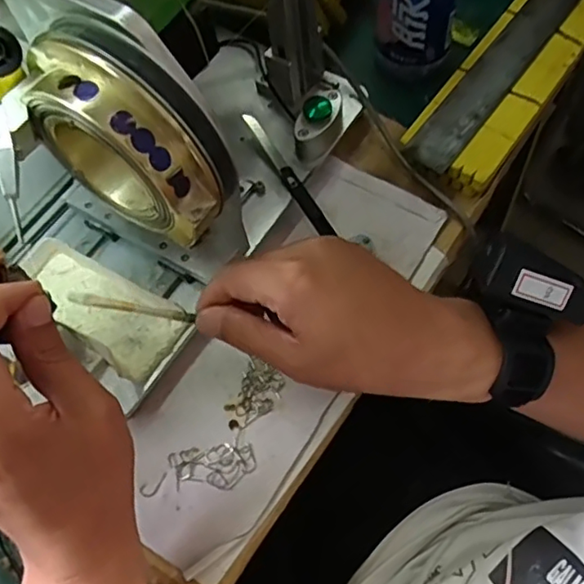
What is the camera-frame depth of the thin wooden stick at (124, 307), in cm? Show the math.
Edges: (68, 297), (195, 318)
True span across the line of sight ≈ 8.0 cm
Apparent span = √((195 − 68)² + (318 − 297)²) = 129 px
Focal length ≈ 570 px
Distance from the camera = focal length × true span / apparent span = 570 × 8.0 / 129 = 35.3 cm
